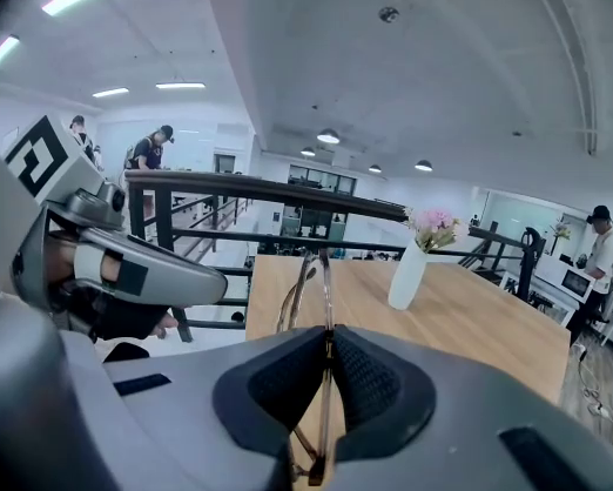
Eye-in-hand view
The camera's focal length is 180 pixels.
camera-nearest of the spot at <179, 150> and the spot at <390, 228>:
spot at <179, 150>
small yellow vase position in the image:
No small yellow vase visible
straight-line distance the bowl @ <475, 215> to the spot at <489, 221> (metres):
Not visible
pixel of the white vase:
<406, 275>
